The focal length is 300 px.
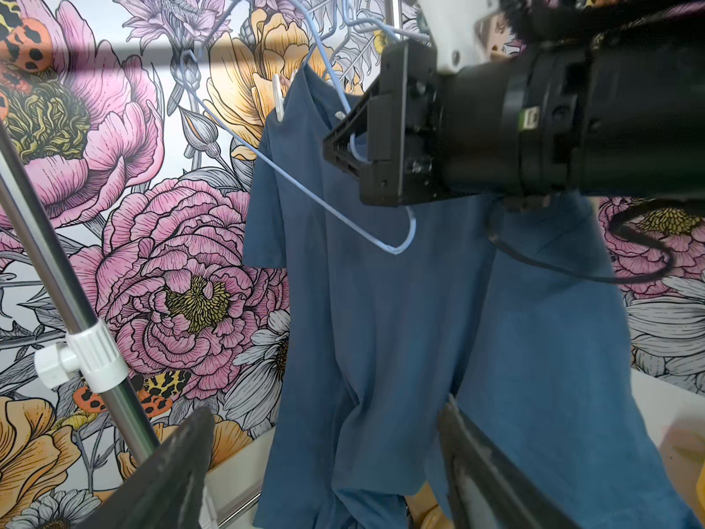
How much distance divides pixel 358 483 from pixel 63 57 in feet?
2.010

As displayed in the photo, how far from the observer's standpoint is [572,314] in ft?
0.637

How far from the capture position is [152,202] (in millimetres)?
405

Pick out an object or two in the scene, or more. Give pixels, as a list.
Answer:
- light-blue wire hanger (322,203)

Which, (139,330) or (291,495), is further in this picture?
(291,495)

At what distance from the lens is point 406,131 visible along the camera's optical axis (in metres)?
0.135

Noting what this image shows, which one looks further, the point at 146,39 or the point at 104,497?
the point at 104,497

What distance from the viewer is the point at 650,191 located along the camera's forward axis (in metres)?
0.113

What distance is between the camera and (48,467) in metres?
0.399

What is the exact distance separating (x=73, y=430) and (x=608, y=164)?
63.6 cm

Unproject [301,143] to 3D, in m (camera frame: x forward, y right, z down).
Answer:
(0.370, -0.067, -0.144)

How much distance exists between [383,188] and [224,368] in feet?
1.670

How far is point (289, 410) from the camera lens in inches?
20.92

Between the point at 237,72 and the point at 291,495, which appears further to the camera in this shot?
the point at 291,495

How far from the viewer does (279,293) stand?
56.6 cm

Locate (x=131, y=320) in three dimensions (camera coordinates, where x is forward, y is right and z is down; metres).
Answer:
(0.422, -0.333, 0.079)

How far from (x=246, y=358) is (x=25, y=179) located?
434mm

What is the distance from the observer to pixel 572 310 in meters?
0.194
